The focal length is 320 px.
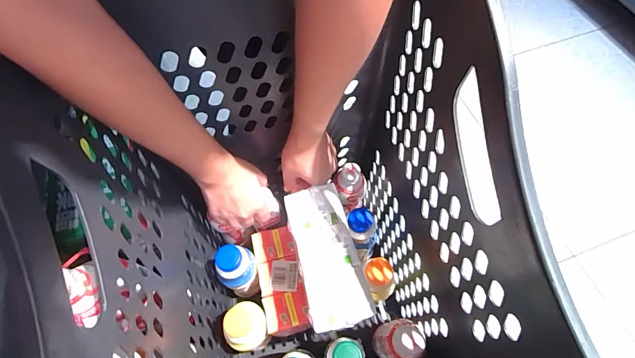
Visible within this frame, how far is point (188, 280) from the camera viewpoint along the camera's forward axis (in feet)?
1.514

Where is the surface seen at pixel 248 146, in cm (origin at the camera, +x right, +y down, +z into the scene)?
(-11.0, -5.1, 51.3)

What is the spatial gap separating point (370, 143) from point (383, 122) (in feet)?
0.237

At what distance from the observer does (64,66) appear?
23.0 cm

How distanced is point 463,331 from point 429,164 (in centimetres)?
20.5

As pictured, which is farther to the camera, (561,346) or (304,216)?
(304,216)

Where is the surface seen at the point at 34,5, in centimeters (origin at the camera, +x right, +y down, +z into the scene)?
(-17.9, -10.9, 20.3)

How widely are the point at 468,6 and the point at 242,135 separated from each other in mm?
334

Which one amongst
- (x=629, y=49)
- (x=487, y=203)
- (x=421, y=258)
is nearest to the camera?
(x=487, y=203)

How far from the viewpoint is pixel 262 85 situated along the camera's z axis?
41.8 centimetres

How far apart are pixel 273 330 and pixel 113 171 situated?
0.328 metres

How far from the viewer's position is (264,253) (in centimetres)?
55.9

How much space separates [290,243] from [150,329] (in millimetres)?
261

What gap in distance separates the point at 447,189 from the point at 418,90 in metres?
0.118

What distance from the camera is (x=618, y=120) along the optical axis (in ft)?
3.357

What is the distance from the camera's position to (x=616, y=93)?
1.033 m

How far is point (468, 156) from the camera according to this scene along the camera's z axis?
305mm

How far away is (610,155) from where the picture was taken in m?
1.032

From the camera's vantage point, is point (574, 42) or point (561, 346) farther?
point (574, 42)

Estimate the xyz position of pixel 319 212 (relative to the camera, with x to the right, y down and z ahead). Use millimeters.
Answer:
(3, 50, 483)

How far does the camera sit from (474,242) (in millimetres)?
324

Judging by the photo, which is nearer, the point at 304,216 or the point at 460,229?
the point at 460,229

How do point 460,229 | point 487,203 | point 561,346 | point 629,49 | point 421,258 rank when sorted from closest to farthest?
1. point 561,346
2. point 487,203
3. point 460,229
4. point 421,258
5. point 629,49
